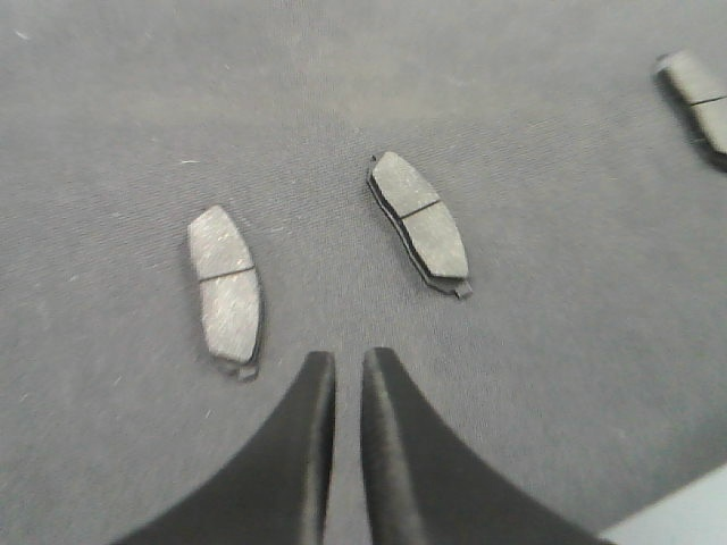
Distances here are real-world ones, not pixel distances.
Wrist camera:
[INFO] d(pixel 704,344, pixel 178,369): 32.3 cm
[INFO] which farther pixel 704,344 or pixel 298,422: pixel 704,344
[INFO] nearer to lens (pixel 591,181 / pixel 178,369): pixel 178,369
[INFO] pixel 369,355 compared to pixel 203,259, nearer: pixel 369,355
